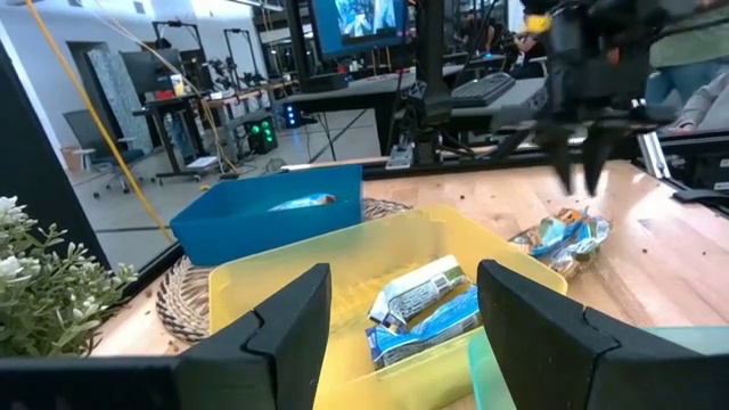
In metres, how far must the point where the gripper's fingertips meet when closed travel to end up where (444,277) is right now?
0.260

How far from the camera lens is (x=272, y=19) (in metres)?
5.130

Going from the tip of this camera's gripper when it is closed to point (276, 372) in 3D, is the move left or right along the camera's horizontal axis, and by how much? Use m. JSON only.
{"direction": "left", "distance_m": 0.025}

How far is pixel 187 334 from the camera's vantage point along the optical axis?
372 millimetres

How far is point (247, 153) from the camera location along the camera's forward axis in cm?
482.5

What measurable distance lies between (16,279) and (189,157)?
15.850ft

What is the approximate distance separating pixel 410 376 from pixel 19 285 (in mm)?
211

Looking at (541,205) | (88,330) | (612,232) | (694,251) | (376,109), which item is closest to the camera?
(88,330)

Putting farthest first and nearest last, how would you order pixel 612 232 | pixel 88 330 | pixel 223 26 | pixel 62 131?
pixel 223 26 → pixel 62 131 → pixel 612 232 → pixel 88 330

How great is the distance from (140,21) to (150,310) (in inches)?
213.67

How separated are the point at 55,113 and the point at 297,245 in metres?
5.237

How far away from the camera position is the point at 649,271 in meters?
0.365

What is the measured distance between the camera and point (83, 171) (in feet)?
13.853

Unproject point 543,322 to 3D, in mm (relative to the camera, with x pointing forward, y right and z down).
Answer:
(71, 34, 22)

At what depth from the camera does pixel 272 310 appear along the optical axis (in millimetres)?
74

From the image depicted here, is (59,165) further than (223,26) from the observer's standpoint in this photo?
No

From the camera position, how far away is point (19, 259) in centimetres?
19.2

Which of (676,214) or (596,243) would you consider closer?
(596,243)

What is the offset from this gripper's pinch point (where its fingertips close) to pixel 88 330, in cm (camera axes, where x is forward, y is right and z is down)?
(8.5, -15.9, 4.6)

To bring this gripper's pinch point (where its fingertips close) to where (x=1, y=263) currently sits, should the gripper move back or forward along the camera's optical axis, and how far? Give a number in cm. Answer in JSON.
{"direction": "forward", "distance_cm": 4.5}

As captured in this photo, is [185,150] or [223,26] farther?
[223,26]

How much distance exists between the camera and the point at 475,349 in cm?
23.0

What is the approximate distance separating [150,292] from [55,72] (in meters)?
5.192

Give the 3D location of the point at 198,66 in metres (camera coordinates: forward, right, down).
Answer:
(4.533, -2.089, -1.759)

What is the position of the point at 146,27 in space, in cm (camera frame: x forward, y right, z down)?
(463.5, -281.0, -229.8)

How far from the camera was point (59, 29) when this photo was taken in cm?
420.1

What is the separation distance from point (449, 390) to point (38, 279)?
0.255 meters
